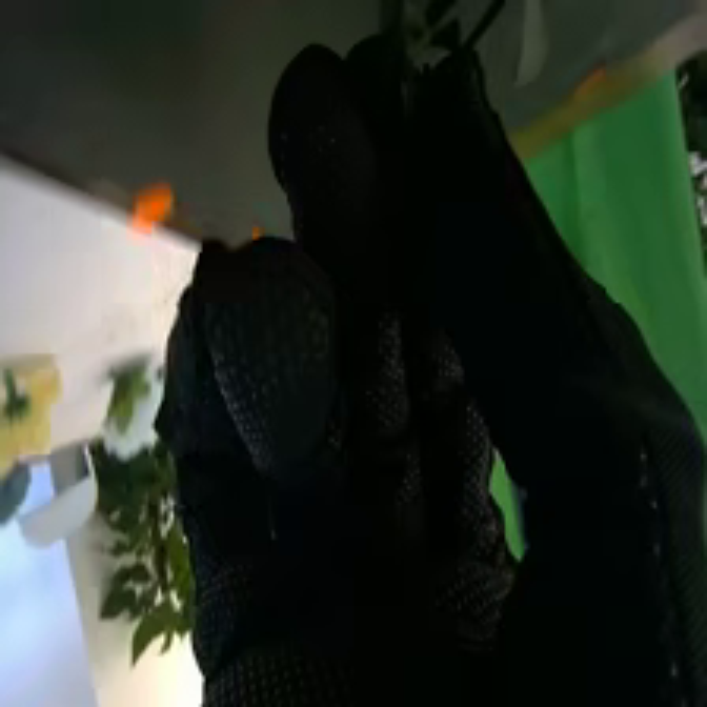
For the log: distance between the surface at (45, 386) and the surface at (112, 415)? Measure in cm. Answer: 8.2 cm
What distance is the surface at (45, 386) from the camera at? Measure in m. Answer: 0.202 m
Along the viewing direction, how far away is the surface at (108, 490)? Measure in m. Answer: 2.288 m
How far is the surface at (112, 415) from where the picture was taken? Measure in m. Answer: 0.281 m
